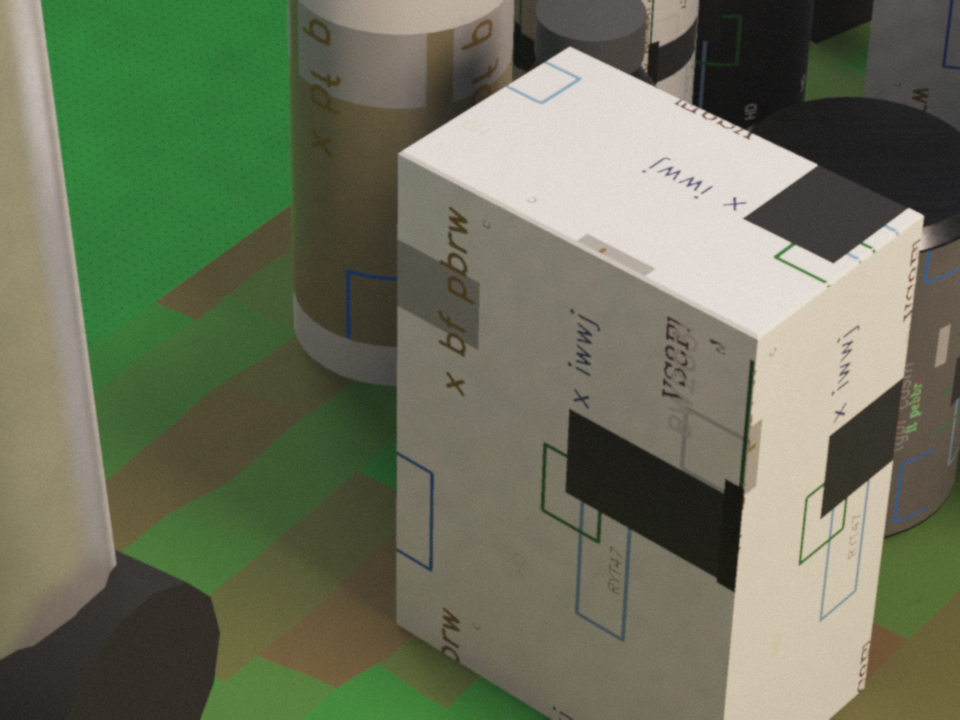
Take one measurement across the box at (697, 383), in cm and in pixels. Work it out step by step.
Real span ≈ 13.1 cm
Edge pixels: (397, 382), (901, 385)
Apparent span = √((901 - 397)² + (385 - 382)²) = 504 px
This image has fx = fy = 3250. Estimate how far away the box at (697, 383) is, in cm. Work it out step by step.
Distance = focal length × real span / apparent span = 3250 × 13.1 / 504 = 84.5 cm
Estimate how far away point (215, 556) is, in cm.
92.4
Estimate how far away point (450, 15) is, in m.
0.910
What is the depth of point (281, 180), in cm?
226.6
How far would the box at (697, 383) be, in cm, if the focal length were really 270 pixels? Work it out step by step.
Distance = focal length × real span / apparent span = 270 × 13.1 / 504 = 7.0 cm
